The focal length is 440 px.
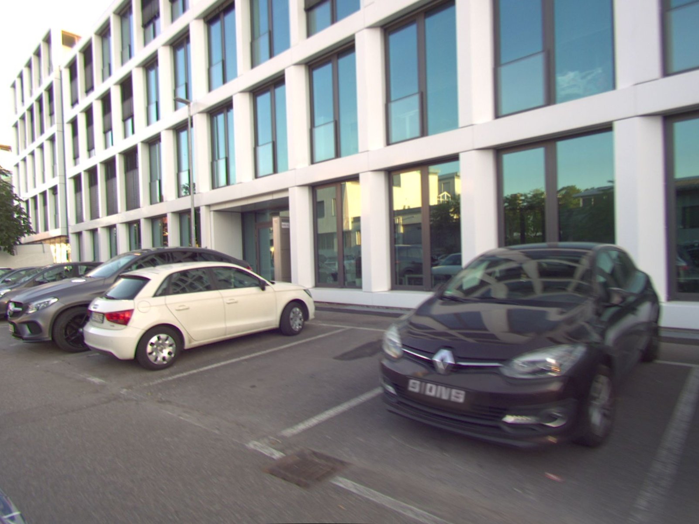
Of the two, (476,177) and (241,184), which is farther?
(241,184)

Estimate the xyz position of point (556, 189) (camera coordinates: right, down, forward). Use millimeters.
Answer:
(3803, -1305, 8288)

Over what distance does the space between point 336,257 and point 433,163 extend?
456 centimetres

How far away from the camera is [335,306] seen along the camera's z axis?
11.6 m

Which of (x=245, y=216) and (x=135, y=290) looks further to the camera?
(x=245, y=216)

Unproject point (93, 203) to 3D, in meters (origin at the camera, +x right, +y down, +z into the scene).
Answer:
(-14.82, -3.31, 24.29)

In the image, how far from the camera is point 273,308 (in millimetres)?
7334

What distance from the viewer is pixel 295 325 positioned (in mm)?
7692

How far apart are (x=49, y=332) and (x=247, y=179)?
27.1 ft

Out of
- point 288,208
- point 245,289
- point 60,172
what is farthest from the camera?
point 60,172

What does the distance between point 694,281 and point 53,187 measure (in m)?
34.1

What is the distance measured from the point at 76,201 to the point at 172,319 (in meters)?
25.6

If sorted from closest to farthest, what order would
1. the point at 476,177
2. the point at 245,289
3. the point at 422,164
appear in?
the point at 245,289 → the point at 476,177 → the point at 422,164

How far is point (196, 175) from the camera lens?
1606 centimetres

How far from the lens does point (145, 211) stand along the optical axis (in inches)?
753

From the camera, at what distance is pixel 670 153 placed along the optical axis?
23.7 feet

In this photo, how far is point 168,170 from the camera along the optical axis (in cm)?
1773

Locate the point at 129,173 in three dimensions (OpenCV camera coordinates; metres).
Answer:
(-10.90, -4.26, 20.85)

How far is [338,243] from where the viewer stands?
39.0ft

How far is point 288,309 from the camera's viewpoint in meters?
7.59

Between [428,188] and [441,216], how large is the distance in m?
18.9

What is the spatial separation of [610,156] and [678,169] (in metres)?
0.95

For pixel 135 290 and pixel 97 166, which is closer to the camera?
pixel 135 290
